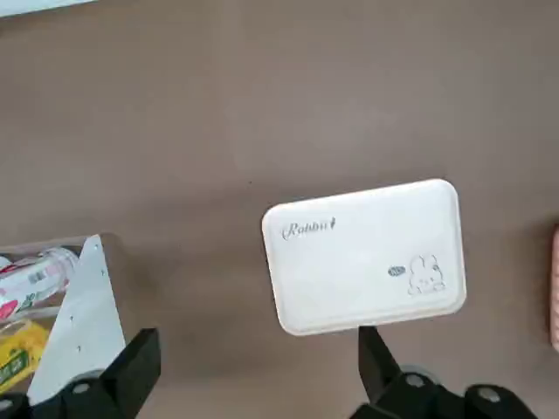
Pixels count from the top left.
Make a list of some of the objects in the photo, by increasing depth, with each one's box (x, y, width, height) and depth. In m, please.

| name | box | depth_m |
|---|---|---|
| yellow snack package | [0, 320, 49, 74] | 0.426 |
| white open bin | [0, 235, 126, 170] | 0.482 |
| white rectangular plastic box | [262, 180, 204, 155] | 0.544 |

